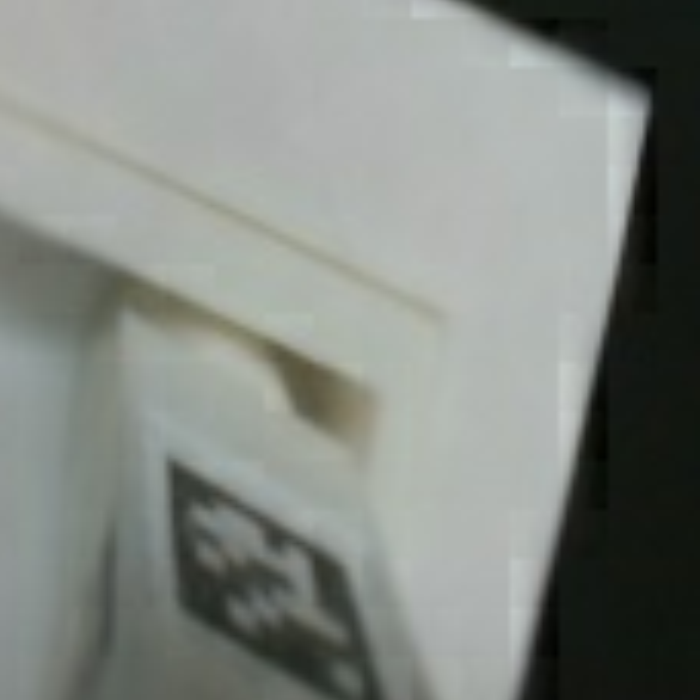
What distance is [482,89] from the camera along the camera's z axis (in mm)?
122

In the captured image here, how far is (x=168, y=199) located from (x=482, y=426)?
0.044 metres

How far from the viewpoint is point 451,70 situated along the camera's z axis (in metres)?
0.121

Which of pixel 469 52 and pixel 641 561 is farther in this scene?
pixel 641 561

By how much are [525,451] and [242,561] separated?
0.052 metres

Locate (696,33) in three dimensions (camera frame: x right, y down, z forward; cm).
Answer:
(5.3, -2.7, 15.8)

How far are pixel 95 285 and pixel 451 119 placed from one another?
5.5cm

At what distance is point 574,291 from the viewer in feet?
0.425

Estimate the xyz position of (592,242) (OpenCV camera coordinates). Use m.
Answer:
(0.031, -0.008, 0.129)

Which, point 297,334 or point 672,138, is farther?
point 672,138

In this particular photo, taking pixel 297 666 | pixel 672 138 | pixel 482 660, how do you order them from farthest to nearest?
1. pixel 672 138
2. pixel 482 660
3. pixel 297 666

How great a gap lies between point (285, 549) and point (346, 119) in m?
0.035

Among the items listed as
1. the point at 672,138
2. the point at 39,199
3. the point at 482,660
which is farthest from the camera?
the point at 672,138

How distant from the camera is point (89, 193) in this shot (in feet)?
0.372

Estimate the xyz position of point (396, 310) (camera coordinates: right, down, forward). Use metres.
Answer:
(0.006, -0.003, 0.125)

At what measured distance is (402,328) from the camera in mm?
125

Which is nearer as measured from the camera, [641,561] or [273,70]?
[273,70]

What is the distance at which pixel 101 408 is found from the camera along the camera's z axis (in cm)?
12.7

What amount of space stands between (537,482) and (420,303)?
0.071ft

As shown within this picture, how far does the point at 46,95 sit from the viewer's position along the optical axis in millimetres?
110

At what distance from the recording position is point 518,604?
13.5 cm

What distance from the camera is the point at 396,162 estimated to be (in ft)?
0.399

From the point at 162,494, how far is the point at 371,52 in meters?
0.044
